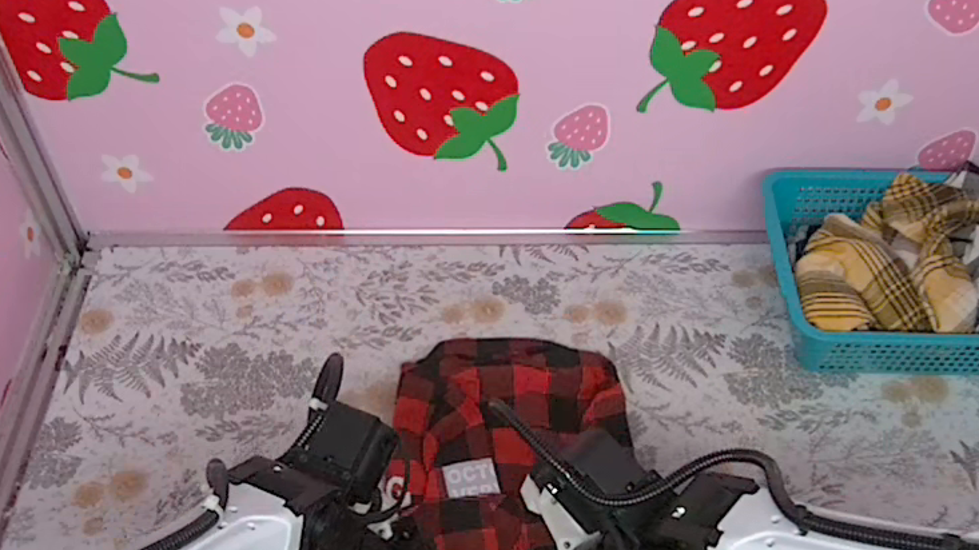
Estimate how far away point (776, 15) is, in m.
1.04
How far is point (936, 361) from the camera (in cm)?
106.4
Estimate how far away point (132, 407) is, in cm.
107.6
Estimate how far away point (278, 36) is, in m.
1.06
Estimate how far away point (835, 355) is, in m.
1.05
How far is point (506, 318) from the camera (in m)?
1.16
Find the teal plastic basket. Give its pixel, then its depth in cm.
(796, 202), 117.7 cm
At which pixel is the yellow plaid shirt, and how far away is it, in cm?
(967, 252), 107.9 cm
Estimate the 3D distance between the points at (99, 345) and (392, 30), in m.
0.49
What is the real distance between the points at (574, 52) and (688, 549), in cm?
63.3
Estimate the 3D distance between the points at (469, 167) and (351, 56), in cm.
20.1
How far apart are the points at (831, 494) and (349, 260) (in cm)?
62.4
